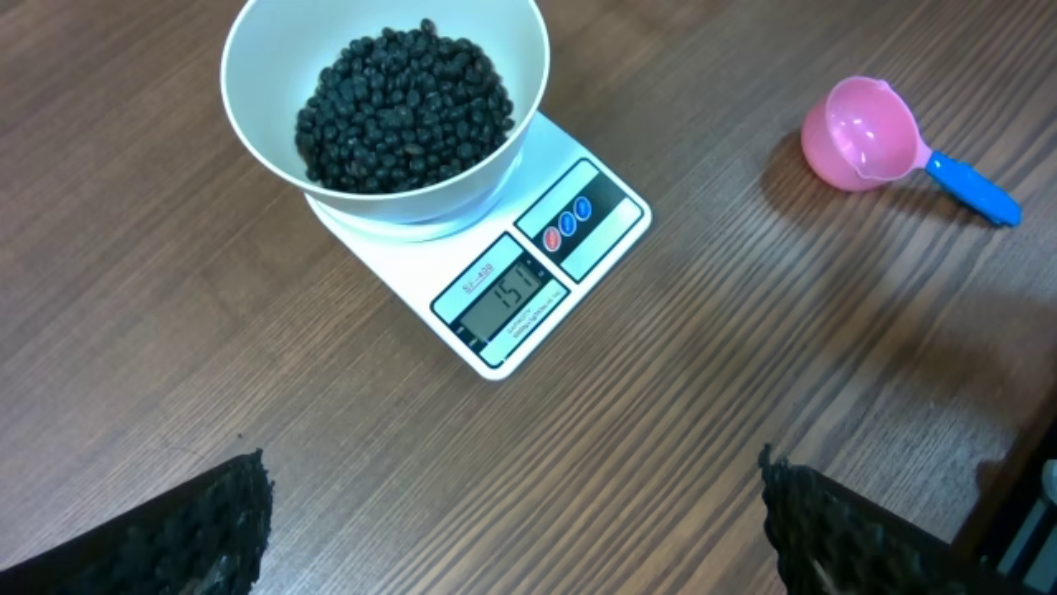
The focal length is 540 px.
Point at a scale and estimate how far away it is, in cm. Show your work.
Pixel: (492, 266)
Endpoints: (400, 296), (560, 131)
Span in pixels = √((560 − 400)² + (296 − 131)²) = 230 px
Actual span ≈ 14.9 cm
Distance from the camera = focal length × actual span ÷ span in pixels = 540 × 14.9 ÷ 230 = 35.0 cm
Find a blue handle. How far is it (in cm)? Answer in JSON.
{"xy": [966, 184], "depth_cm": 33.2}
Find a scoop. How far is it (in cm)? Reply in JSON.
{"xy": [861, 138], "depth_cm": 35.7}
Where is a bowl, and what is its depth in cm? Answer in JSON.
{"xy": [288, 38], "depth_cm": 30.4}
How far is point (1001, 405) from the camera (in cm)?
32.9
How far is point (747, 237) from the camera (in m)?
0.358
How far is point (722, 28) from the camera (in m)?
0.411
